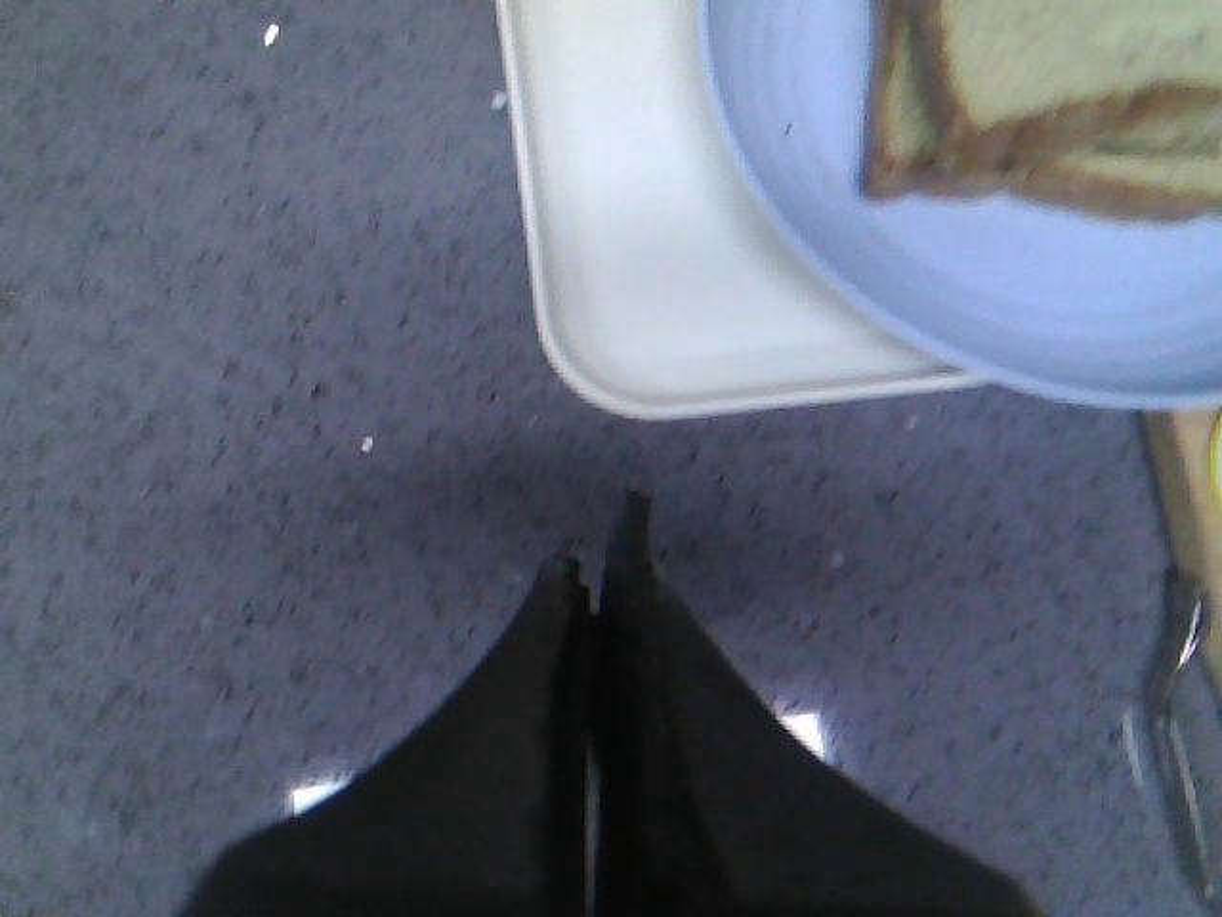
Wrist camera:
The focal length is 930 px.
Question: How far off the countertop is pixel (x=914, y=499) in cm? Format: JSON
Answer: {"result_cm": 0.0}

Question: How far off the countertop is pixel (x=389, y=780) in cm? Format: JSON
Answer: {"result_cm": 20.4}

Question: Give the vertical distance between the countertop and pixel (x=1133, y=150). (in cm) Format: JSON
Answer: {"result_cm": 3.4}

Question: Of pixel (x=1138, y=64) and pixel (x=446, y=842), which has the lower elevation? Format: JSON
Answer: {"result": "pixel (x=1138, y=64)"}

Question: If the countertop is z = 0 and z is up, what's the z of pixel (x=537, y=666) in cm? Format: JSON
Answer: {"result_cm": 18.2}

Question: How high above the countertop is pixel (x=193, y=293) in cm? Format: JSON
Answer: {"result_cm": 0.0}

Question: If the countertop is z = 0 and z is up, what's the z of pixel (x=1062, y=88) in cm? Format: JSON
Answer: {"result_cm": 4.5}

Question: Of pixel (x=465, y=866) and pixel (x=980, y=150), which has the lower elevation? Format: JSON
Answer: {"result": "pixel (x=980, y=150)"}

